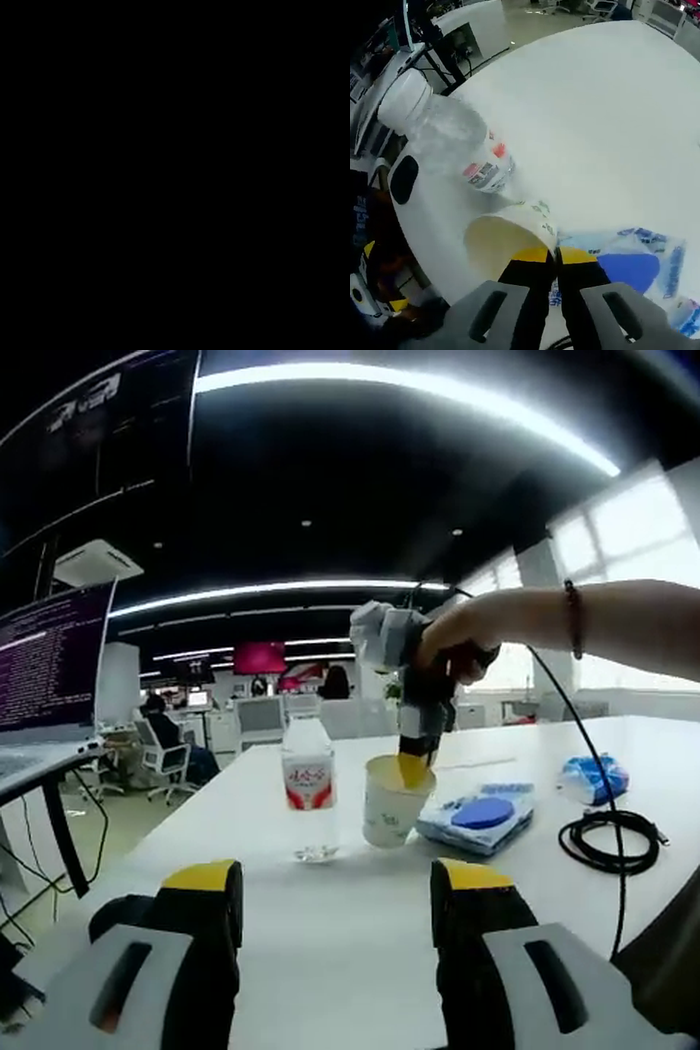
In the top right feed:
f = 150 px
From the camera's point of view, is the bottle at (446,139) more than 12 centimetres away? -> no
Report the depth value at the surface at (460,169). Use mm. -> Roughly 104 millimetres.
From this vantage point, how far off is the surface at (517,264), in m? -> Approximately 0.078 metres.
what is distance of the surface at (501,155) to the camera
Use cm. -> 14.2 centimetres.
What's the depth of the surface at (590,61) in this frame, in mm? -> It's 241 millimetres away.
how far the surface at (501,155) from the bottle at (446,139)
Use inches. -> Estimated: 2.5 inches.
